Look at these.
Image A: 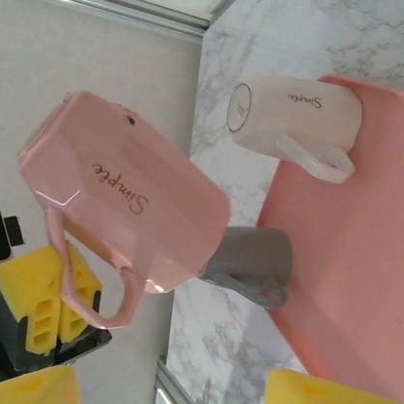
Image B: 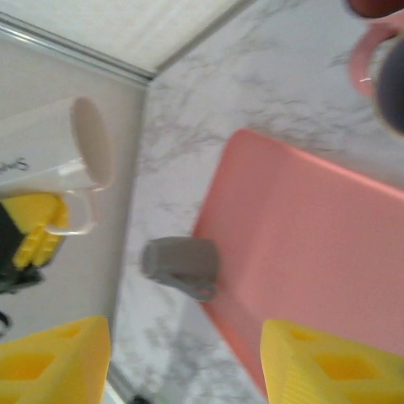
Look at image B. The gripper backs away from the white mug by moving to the right.
